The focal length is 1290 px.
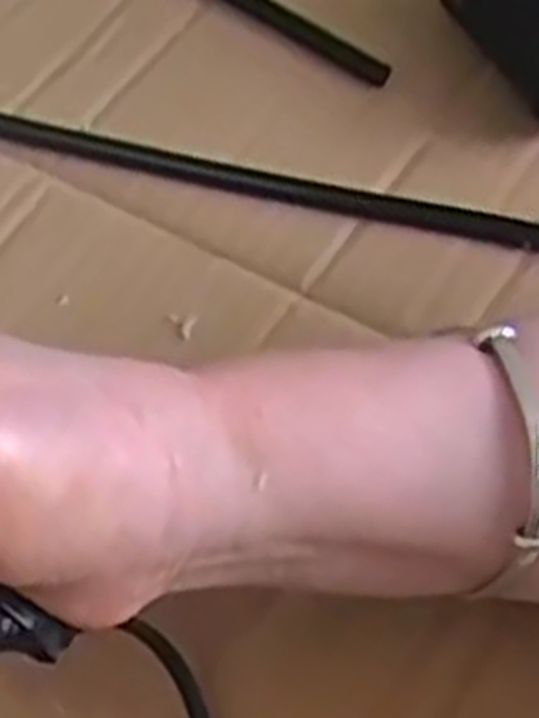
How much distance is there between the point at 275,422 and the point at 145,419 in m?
0.03

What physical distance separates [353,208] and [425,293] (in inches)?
1.33

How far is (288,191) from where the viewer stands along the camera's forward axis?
0.39m

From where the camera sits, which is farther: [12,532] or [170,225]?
[170,225]

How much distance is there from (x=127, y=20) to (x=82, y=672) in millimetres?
236

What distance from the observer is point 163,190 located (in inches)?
15.52

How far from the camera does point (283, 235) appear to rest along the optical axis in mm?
380

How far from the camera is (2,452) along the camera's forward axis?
0.657 feet

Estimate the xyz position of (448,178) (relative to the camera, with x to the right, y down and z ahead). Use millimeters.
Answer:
(50, -50, 389)

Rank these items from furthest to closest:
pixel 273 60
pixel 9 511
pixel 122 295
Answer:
pixel 273 60
pixel 122 295
pixel 9 511

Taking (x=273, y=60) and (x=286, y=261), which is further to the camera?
(x=273, y=60)

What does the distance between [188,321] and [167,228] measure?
3.9 centimetres

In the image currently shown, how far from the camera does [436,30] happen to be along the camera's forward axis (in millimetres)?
436

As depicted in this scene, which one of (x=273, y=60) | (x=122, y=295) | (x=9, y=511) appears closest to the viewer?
(x=9, y=511)

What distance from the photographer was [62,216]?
39.1 cm

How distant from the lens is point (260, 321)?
14.49 inches

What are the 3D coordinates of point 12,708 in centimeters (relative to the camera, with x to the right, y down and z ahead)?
(-6.0, 8.1, 29.0)

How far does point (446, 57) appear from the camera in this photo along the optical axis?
0.43 meters

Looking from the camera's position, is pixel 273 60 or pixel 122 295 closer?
pixel 122 295

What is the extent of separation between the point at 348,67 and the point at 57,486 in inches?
9.89

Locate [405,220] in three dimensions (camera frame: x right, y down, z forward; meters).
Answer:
(0.038, -0.039, 0.384)

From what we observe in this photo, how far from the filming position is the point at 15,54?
43.4 cm

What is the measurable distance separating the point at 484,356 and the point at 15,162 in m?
0.19
